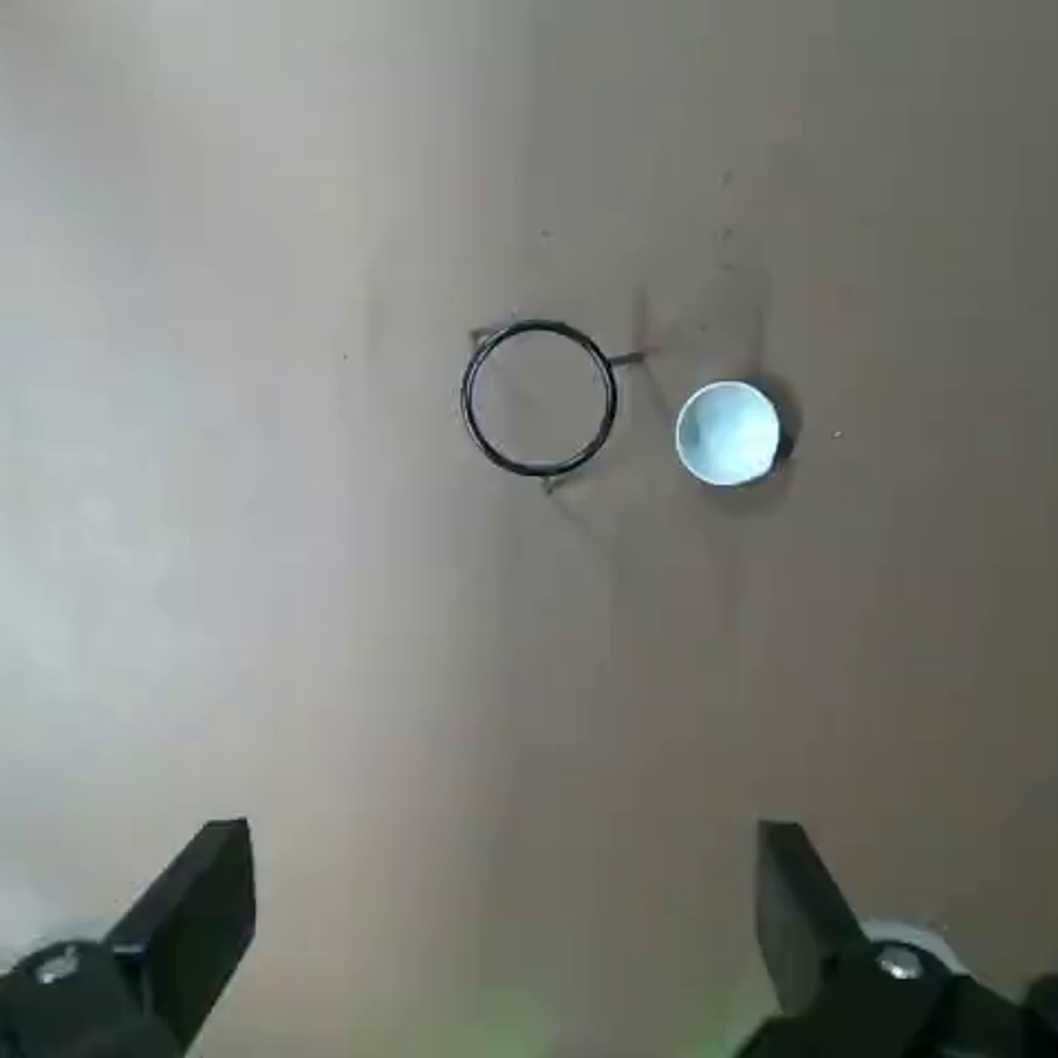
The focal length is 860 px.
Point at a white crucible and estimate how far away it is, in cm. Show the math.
Pixel: (730, 430)
Opposite edges: (675, 433), (781, 433)
Span in pixels = 781 - 675 = 106 px
True span ≈ 6.8 cm
Depth = focal length * true span / span in pixels = 860 * 6.8 / 106 = 55.2 cm
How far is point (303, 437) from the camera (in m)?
0.584
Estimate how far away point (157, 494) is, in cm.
59.6
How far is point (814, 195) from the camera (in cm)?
54.2
